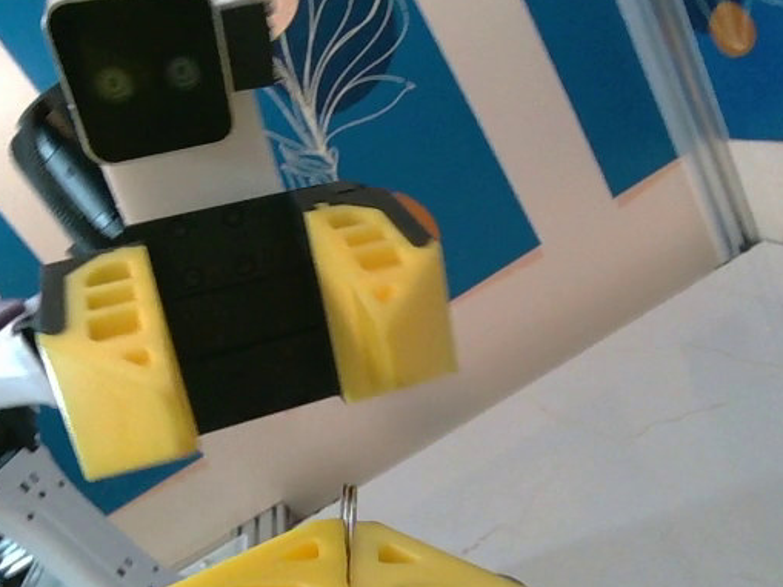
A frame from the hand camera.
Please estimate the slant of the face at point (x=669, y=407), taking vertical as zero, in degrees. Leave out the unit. 90
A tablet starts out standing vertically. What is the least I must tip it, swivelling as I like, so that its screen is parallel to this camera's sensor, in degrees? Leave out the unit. 19
